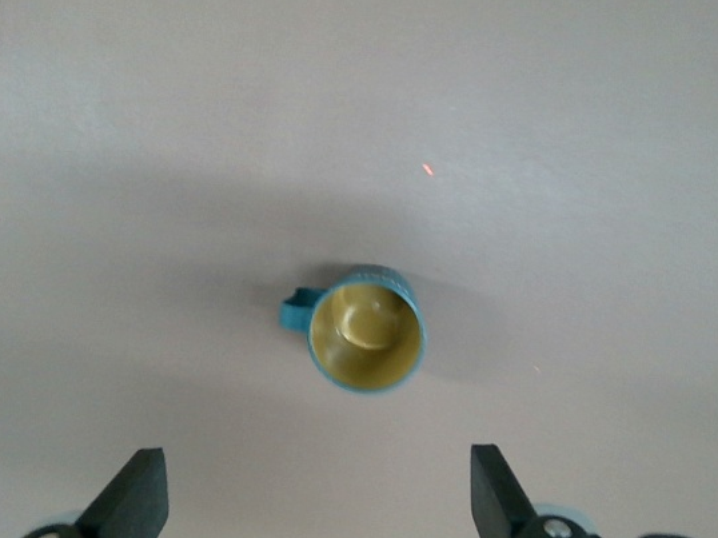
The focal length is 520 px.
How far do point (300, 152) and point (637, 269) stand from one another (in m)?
0.298

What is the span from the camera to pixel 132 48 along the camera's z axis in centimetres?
43.4

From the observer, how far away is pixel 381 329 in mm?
445

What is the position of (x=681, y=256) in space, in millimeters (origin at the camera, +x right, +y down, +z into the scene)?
(267, -10, 428)

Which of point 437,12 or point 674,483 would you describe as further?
point 674,483

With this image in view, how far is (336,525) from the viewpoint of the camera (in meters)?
0.480

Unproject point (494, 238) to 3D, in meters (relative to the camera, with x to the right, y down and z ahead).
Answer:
(0.114, -0.026, 0.436)

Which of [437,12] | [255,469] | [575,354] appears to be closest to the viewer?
[437,12]

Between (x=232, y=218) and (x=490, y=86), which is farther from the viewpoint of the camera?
(x=232, y=218)

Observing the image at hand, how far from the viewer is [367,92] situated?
426 mm

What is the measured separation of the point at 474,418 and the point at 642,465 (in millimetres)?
153

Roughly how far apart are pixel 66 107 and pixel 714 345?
0.593 m

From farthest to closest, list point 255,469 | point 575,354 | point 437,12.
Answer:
point 255,469 → point 575,354 → point 437,12

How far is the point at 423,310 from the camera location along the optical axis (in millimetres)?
449

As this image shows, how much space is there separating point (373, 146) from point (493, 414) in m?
0.256

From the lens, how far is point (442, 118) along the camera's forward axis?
426 mm

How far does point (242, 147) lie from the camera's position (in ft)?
1.441

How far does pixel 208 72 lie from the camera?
0.432 meters

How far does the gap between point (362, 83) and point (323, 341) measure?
8.39 inches

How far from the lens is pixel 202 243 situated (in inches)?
17.82

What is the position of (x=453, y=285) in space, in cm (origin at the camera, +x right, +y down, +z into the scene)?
(8.0, 1.4, 44.4)

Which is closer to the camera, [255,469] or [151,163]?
[151,163]

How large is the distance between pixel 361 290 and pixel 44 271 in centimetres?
29.0
